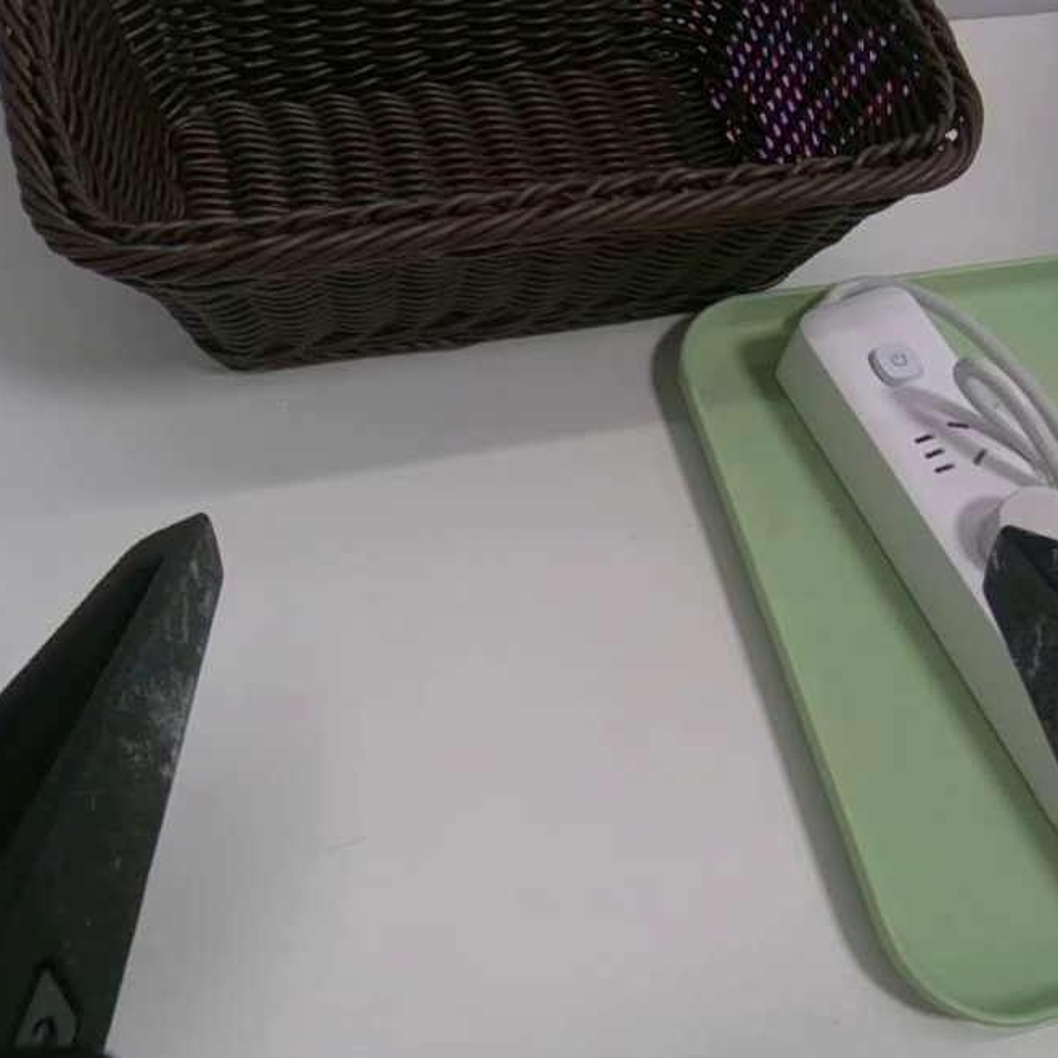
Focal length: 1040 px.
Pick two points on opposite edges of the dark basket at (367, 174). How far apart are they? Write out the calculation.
Actual size ≈ 27.4 cm
Edge pixels: (20, 184), (944, 184)
Size in the image = 944 - 20 = 924 px
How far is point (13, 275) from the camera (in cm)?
39.6
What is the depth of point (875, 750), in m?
0.333
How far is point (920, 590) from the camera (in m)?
0.352
